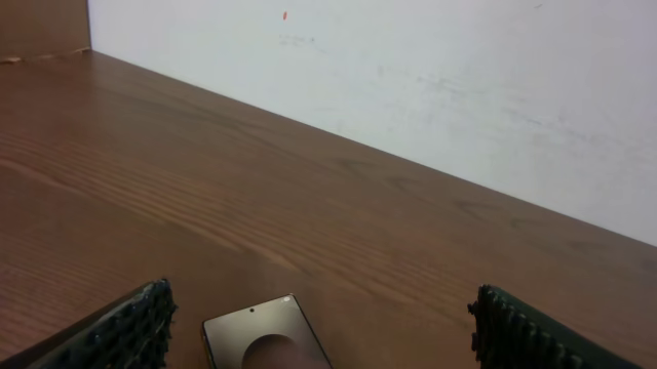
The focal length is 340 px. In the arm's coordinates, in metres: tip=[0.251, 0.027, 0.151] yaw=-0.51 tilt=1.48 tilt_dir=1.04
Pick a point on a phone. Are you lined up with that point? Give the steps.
Phone: pixel (261, 337)
Going straight down, the gripper lands: below the picture
Gap right in the picture: about -0.007 m
Gap up in the picture: about 0.083 m
Picture right, in the arm's axes = (cos(yaw), sin(yaw)) = (cos(-0.51), sin(-0.51)) = (0.873, -0.488)
Picture up, in the arm's axes = (-sin(yaw), cos(yaw)) = (0.488, 0.873)
Move = gap right * picture right + gap up * picture up = -0.007 * (0.873, -0.488) + 0.083 * (0.488, 0.873) = (0.034, 0.076) m
Goal = tip + move = (0.251, 0.027) + (0.034, 0.076) = (0.285, 0.103) m
Length of the move = sqrt(0.034^2 + 0.076^2) = 0.083 m
Lined up (within 0.02 m)? 0.083 >= 0.02, so no
